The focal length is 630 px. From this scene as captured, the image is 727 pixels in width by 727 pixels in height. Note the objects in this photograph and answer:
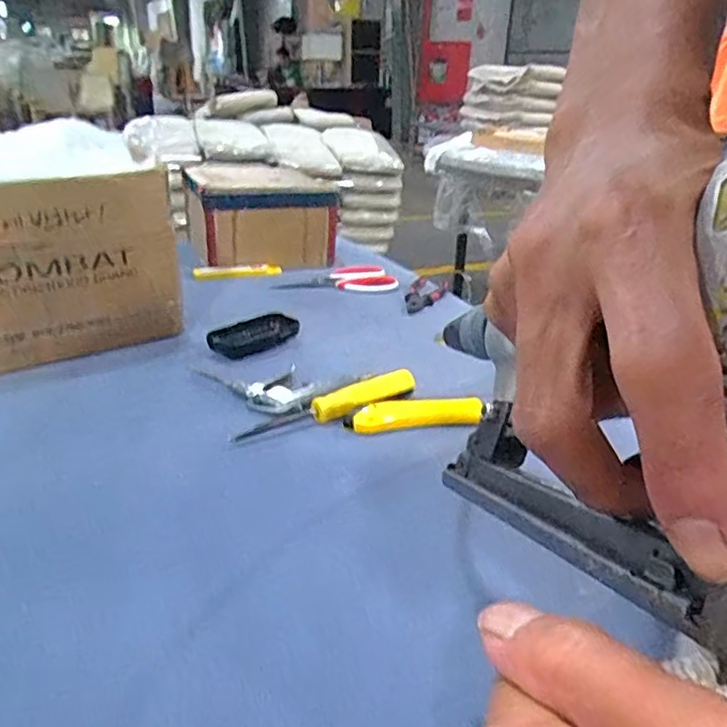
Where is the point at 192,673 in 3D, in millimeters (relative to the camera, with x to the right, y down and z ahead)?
(-96, 175, 356)

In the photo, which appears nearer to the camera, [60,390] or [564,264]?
[564,264]

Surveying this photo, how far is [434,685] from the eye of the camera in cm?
34.3

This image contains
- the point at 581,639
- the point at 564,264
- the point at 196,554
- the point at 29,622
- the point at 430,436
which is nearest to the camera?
the point at 581,639

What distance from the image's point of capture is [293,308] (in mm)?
870

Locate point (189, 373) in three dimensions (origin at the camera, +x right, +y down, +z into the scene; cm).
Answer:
(-18.5, 1.1, 67.0)

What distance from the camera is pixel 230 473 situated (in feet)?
1.71

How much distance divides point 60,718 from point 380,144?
1946mm

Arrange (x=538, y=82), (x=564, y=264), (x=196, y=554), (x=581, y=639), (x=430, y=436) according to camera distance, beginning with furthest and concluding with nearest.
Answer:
(x=538, y=82) > (x=430, y=436) > (x=196, y=554) > (x=564, y=264) > (x=581, y=639)

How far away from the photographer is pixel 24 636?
0.37 m

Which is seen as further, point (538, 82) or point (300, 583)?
point (538, 82)

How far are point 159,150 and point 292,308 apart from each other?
125.2cm

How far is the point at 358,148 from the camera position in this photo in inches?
82.25

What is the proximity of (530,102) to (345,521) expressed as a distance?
244.5 cm

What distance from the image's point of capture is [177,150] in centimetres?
184.6

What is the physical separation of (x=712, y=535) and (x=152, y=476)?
456 millimetres

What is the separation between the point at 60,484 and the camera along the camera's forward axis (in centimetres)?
50.0

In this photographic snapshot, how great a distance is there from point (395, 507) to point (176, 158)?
162.0cm

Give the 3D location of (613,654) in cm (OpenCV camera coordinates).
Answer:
(5.3, 6.1, 13.3)

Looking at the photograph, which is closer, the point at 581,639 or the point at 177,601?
the point at 581,639

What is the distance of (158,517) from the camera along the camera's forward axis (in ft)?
1.55

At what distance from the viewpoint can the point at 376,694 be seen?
34.2 centimetres

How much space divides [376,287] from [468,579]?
0.62 meters
